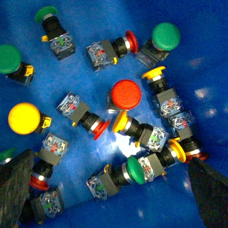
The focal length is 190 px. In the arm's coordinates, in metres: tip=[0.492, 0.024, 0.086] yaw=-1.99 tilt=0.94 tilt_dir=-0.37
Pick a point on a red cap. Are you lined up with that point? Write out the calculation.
Red cap: pixel (127, 94)
Where the gripper would land if lowered vertically: (104, 182)
Offset right in the image ≈ 0.028 m
Offset up in the image ≈ 0.100 m
Image right, in the arm's axes = (cos(yaw), sin(yaw)) = (cos(-1.99), sin(-1.99)) = (-0.407, -0.913)
Image up, in the arm's axes = (-sin(yaw), cos(yaw)) = (0.913, -0.407)
Move = offset right * image right + offset up * image up = 0.028 * (-0.407, -0.913) + 0.100 * (0.913, -0.407) = (0.080, -0.066) m
Target = tip + move = (0.492, 0.024) + (0.080, -0.066) = (0.572, -0.042) m
Distance to move = sqrt(0.080^2 + (-0.066)^2) = 0.104 m
Lined up (within 0.02 m)? 0.104 >= 0.02, so no
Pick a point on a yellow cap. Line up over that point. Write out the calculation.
Yellow cap: pixel (23, 119)
Where the gripper would land if lowered vertically: (104, 182)
Offset right in the image ≈ -0.100 m
Offset up in the image ≈ 0.066 m
Image right, in the arm's axes = (cos(yaw), sin(yaw)) = (cos(-1.99), sin(-1.99)) = (-0.407, -0.913)
Image up, in the arm's axes = (-sin(yaw), cos(yaw)) = (0.913, -0.407)
Move = offset right * image right + offset up * image up = -0.100 * (-0.407, -0.913) + 0.066 * (0.913, -0.407) = (0.101, 0.064) m
Target = tip + move = (0.492, 0.024) + (0.101, 0.064) = (0.593, 0.088) m
Distance to move = sqrt(0.101^2 + 0.064^2) = 0.120 m
Lined up to begin with (within 0.02 m)? 0.120 >= 0.02, so no
